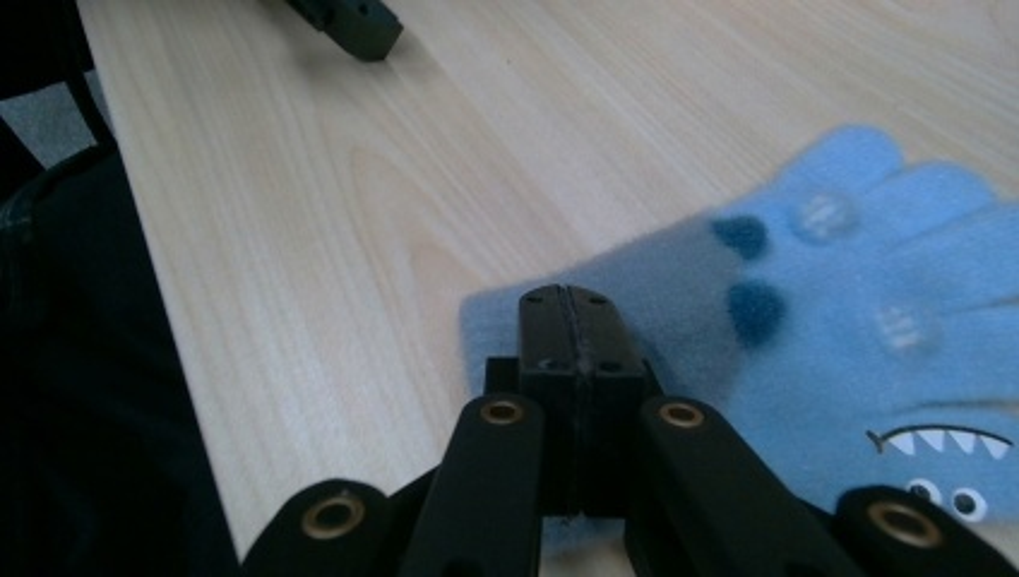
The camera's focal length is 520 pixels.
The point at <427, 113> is 0.0 centimetres above the table.
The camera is 11.9 centimetres above the table.
